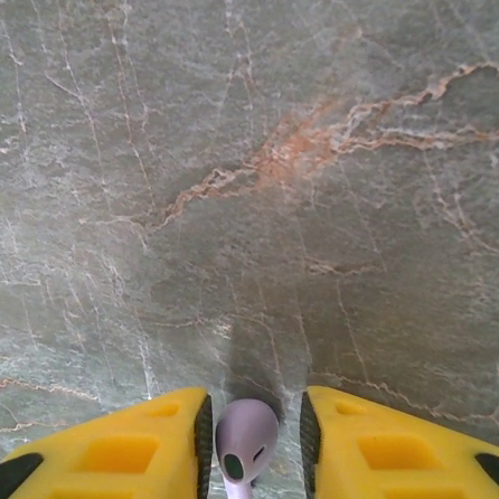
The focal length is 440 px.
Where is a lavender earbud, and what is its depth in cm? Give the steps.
Pixel: (246, 441)
Edge pixels: (216, 450), (272, 455)
Span in pixels = √((272 − 216)² + (455 − 450)²) = 56 px
Actual span ≈ 1.2 cm
Depth = focal length × actual span / span in pixels = 440 × 1.2 / 56 = 9.4 cm
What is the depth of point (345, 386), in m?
0.088
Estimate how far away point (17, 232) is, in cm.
10.9
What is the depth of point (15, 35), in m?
0.091
